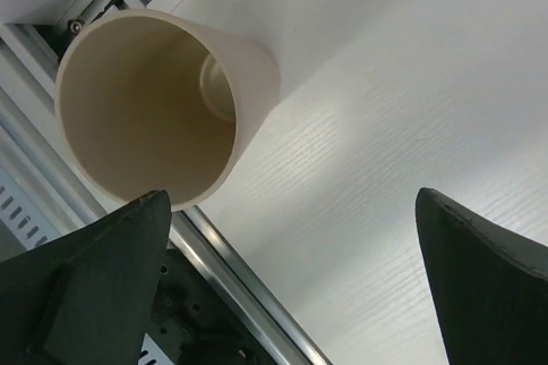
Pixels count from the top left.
After exchanging the two side halves of this picture, would the right half contain the cream tapered cup near (164, 104)?
Answer:
yes
To set a cup at the far left of the pair in the image, next to which object should it go, the aluminium rail near (18, 70) or the cream tapered cup near (164, 104)?
Answer:
the aluminium rail
If the gripper's shell got scuffed by the aluminium rail near (18, 70), which side, right or left in the camera's view, would the scuff least likely be on?
Answer:
right
